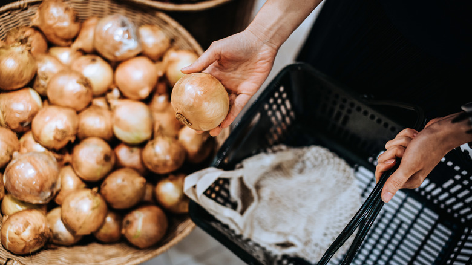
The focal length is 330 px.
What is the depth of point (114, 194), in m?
0.541
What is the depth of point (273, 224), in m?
0.596
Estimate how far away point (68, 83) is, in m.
0.533
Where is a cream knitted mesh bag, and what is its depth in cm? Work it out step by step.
Location: (285, 199)
Endpoints: (185, 190), (359, 206)
Apparent span = sqrt((359 - 185)^2 + (206 - 190)^2) = 175 px
Physical span ≈ 32.0 cm
Depth = focal length * physical span / apparent span = 330 * 32.0 / 175 = 60.3 cm
